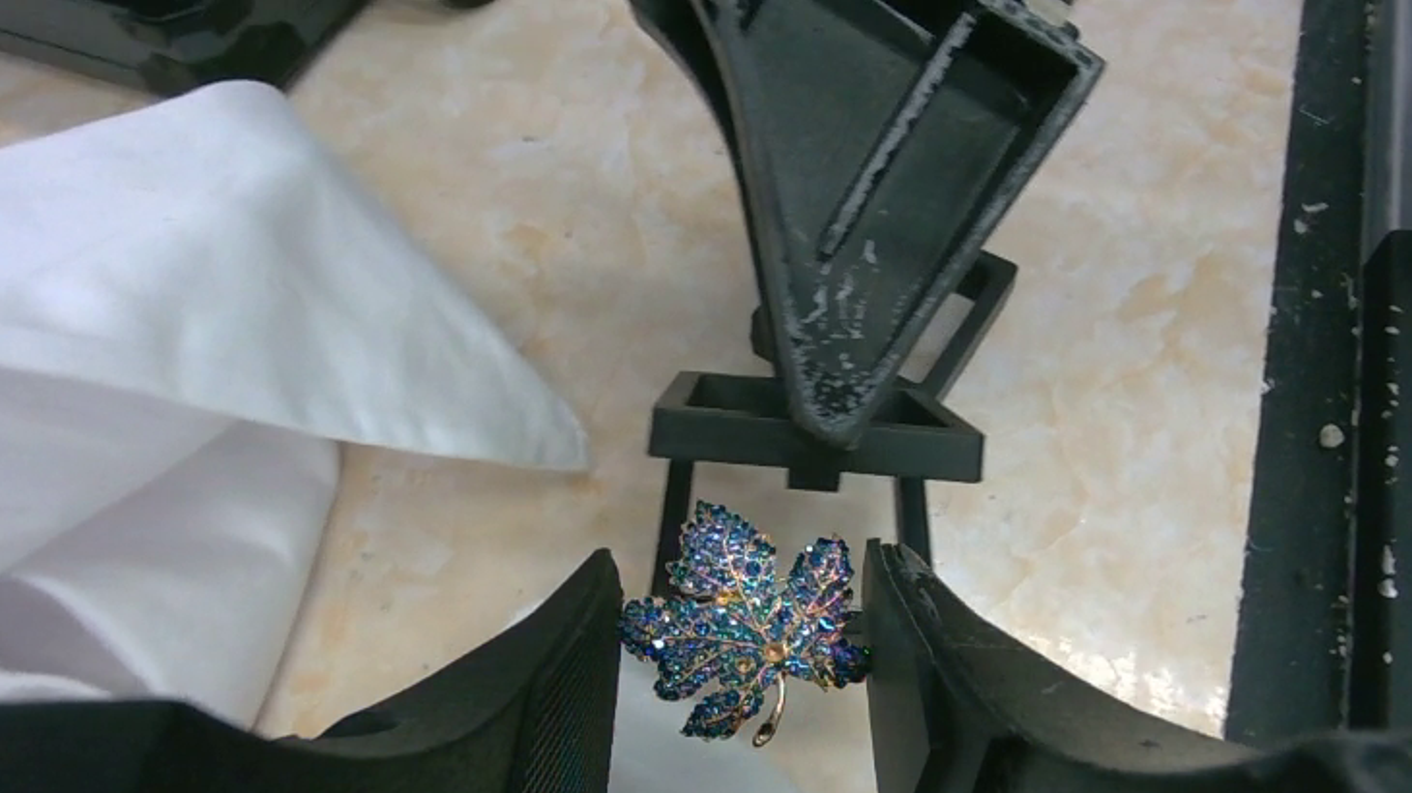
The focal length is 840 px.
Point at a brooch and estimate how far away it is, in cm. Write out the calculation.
Pixel: (743, 646)
Edge pixels: (657, 672), (846, 548)
Size in pixels = √((846 − 657)² + (672 − 548)²) = 226 px
Physical size ≈ 3.8 cm
Distance from the camera = focal length × physical size / size in pixels = 840 × 3.8 / 226 = 14.1 cm
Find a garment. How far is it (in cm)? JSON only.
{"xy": [155, 323], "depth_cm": 17.5}
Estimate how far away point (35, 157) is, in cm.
21.5
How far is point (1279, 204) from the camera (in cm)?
32.5
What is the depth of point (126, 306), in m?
0.172
